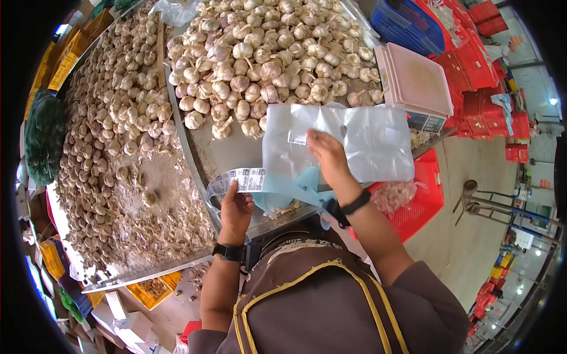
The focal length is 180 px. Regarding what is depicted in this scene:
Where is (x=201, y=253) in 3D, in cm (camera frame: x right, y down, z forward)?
(-30.6, 25.0, 50.6)

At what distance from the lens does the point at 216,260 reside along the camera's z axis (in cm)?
34.5

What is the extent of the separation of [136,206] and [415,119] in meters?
1.075

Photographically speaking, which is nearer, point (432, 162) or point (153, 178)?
point (153, 178)

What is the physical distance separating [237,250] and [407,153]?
56.5 cm

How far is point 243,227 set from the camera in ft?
1.277

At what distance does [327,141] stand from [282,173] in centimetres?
18.4

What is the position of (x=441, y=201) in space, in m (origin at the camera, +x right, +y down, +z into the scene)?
(1.014, 0.160, 0.936)

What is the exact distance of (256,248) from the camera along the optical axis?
375mm

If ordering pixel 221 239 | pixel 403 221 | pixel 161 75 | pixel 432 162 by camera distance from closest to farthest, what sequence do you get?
pixel 221 239 < pixel 161 75 < pixel 432 162 < pixel 403 221

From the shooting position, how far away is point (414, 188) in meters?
1.056

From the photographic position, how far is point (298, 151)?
0.530 metres

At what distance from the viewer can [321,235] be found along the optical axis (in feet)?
1.563

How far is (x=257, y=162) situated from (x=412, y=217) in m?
1.099

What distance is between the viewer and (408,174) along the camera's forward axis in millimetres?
504

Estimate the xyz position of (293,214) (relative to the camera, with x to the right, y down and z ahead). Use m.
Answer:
(-0.001, 0.109, 0.542)

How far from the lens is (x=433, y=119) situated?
549mm

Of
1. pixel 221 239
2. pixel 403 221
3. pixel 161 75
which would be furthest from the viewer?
pixel 403 221

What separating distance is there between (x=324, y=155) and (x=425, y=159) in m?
0.955

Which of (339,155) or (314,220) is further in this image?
(314,220)

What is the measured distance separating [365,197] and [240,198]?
0.297 m

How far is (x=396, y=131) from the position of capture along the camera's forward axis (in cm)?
50.0

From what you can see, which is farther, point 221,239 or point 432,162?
point 432,162
